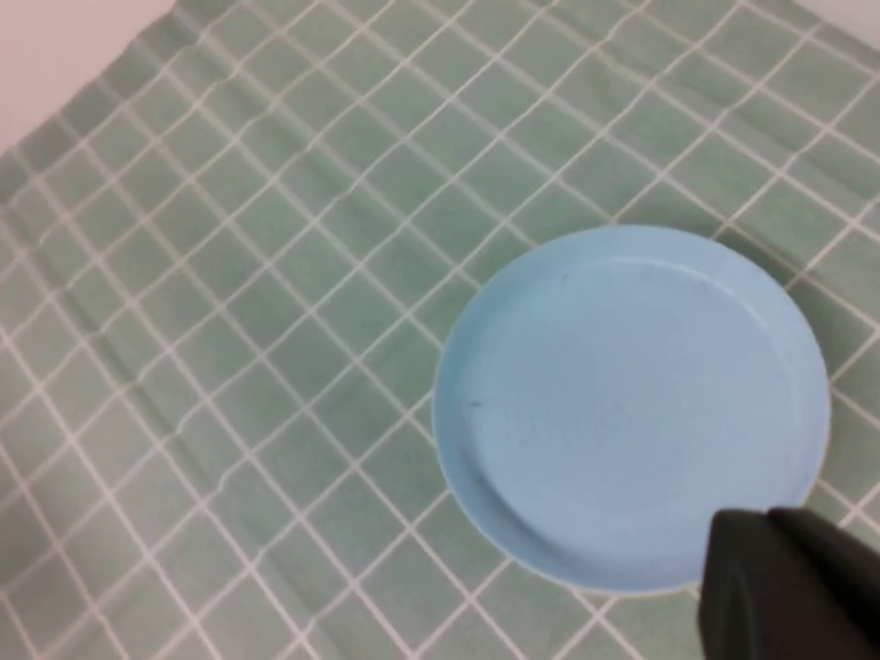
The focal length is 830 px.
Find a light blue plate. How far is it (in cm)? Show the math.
Position in the image: (630, 388)
Edges: (473, 521), (780, 289)
Span in the image = sqrt((780 - 473)^2 + (521 - 289)^2) = 385 px
Real span ≈ 19.7 cm
Distance from the camera = focal length * real span / span in the image = 830 * 19.7 / 385 = 42.5 cm
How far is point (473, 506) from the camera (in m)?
0.427
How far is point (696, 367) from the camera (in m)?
0.435
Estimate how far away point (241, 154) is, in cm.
57.8
